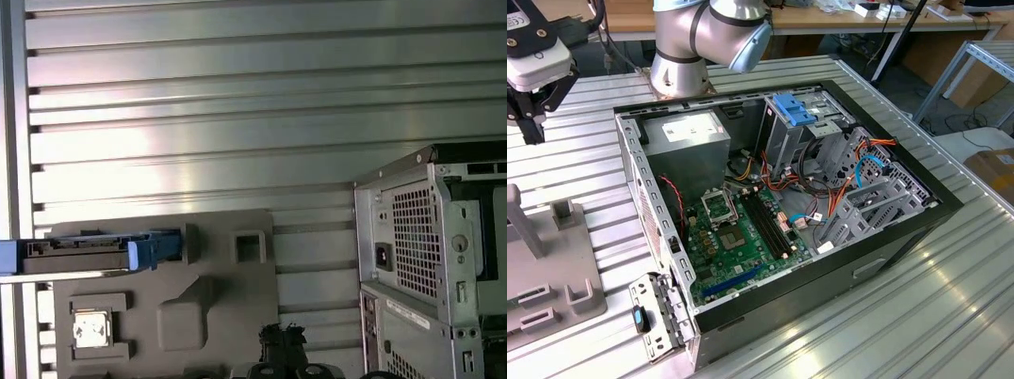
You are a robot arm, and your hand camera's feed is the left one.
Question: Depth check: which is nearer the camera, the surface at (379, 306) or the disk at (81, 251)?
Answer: The disk at (81, 251).

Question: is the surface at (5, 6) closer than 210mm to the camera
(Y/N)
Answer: N.

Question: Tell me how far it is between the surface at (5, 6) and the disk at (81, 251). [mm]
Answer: 326mm.

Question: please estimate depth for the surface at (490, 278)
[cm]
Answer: 20.2cm.

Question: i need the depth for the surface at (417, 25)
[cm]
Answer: 39.4cm.

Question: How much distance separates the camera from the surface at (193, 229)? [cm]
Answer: 35.1cm.

